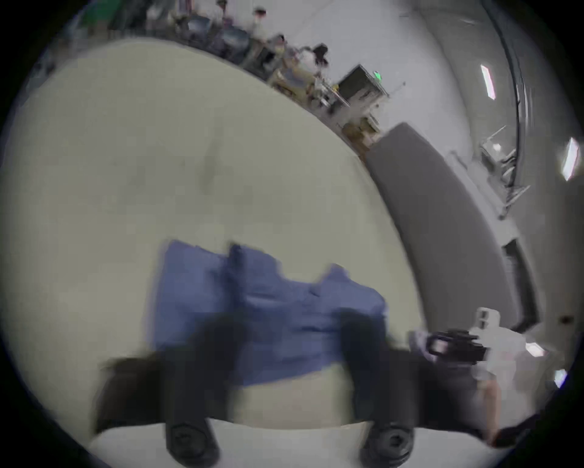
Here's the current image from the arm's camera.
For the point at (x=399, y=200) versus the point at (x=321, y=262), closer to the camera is the point at (x=321, y=262).
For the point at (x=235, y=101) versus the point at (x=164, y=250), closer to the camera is the point at (x=164, y=250).
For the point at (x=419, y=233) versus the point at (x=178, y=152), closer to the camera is the point at (x=178, y=152).
